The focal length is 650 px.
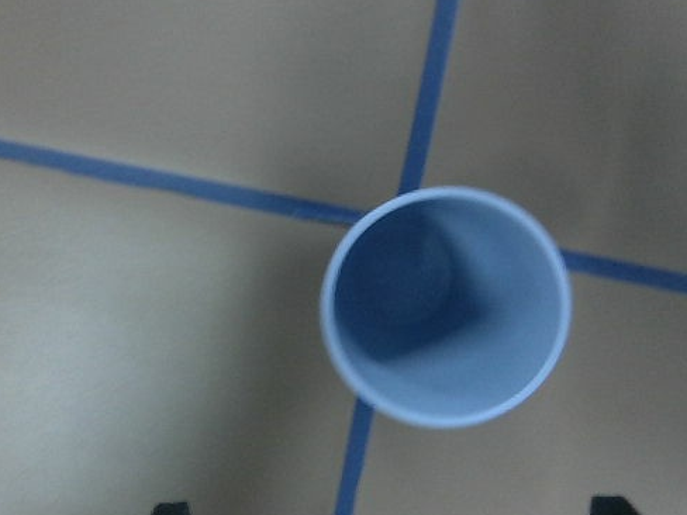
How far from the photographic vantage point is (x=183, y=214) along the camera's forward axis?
1.009ft

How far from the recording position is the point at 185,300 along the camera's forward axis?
1.019ft

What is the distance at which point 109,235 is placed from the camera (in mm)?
307

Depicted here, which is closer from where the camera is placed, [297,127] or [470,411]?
[470,411]

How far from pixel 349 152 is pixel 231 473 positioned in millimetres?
167

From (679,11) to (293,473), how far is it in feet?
0.939

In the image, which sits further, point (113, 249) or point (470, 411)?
point (113, 249)

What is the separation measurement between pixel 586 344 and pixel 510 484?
80 mm

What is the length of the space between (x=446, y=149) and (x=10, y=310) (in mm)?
220

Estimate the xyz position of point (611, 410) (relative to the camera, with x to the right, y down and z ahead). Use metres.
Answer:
(0.133, 0.076, 0.323)

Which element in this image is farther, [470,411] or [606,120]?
[606,120]

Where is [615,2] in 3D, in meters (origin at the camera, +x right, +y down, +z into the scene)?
(0.126, -0.118, 0.308)

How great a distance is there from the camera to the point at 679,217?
0.317m

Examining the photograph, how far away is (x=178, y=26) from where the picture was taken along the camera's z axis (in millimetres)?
301

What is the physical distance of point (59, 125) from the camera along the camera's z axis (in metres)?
0.302

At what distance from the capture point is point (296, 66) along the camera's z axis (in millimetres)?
304

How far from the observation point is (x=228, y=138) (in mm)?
305

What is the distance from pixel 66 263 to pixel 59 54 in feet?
0.315

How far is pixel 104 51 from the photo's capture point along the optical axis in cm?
30.0

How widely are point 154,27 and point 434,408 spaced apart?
0.691ft

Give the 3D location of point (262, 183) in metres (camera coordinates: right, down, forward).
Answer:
(-0.038, -0.035, 0.308)
